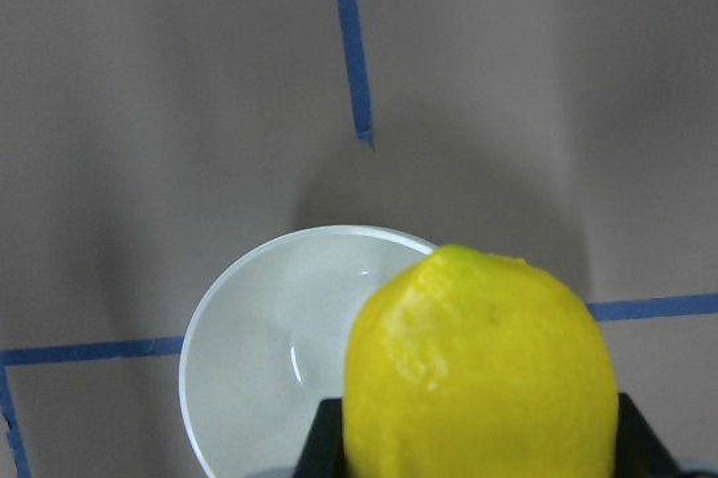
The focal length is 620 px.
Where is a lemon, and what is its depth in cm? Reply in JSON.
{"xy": [481, 401], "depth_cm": 13.9}
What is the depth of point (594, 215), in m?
0.298
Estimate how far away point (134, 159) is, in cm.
32.6
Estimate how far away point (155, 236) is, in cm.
33.3
